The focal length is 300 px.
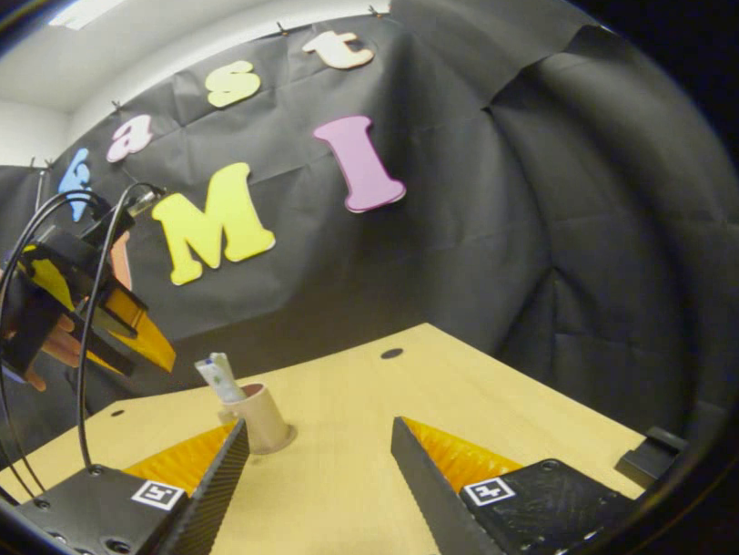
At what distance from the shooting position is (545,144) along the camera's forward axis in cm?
59.1

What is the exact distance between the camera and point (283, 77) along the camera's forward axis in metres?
0.781

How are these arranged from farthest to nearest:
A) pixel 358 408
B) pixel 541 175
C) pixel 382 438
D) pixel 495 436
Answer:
pixel 541 175
pixel 358 408
pixel 382 438
pixel 495 436

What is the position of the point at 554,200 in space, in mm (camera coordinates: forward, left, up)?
(642, -501, 236)

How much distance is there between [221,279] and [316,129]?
56.0 cm

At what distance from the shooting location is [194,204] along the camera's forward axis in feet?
2.473

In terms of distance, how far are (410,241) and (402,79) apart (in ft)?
2.049

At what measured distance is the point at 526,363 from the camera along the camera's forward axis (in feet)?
2.448

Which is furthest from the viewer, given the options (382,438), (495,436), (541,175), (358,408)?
(541,175)

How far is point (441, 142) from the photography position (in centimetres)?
73.6

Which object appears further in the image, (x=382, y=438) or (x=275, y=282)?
(x=275, y=282)

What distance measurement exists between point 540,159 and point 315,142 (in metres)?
0.625

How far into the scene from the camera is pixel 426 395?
40.7 centimetres

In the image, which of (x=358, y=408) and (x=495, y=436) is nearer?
(x=495, y=436)

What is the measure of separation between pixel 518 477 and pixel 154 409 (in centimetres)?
88.6

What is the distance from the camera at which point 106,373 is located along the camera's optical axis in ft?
2.261

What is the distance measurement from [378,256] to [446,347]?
312mm

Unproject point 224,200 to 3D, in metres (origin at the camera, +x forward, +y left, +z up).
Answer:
(0.755, 0.412, 0.264)

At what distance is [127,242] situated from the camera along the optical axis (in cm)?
73.4

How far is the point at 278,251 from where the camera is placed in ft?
2.447

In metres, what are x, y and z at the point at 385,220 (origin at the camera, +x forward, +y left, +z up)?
(0.737, -0.043, 0.165)

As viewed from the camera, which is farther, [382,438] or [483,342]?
[483,342]

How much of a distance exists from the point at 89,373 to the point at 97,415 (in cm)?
23.5
